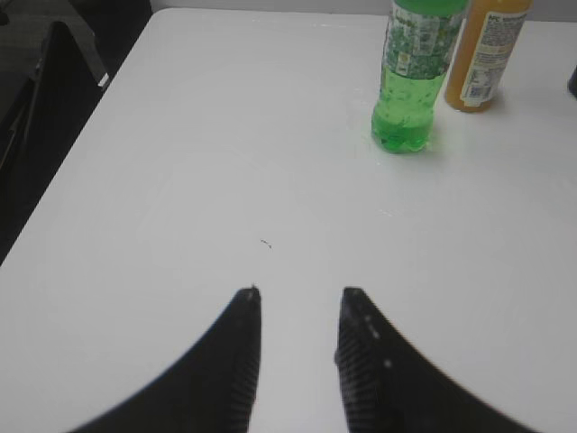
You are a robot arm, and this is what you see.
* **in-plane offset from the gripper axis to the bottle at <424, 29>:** 0.10 metres to the right; 0.08 metres up
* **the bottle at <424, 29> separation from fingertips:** 0.31 metres
